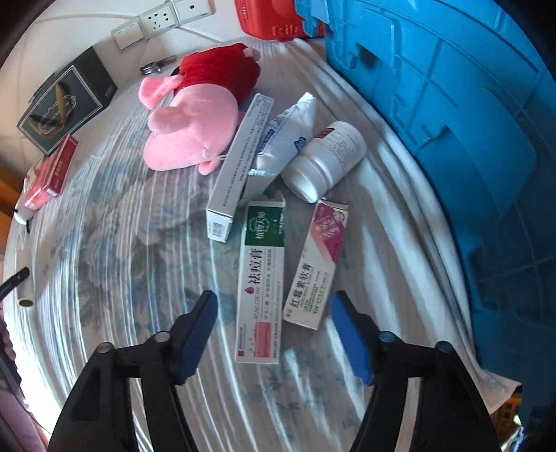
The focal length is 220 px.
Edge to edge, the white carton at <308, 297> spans 2.8 centimeters.
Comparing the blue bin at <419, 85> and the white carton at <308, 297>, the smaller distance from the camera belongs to the blue bin.
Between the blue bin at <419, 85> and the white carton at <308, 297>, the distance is 16.7 centimeters.
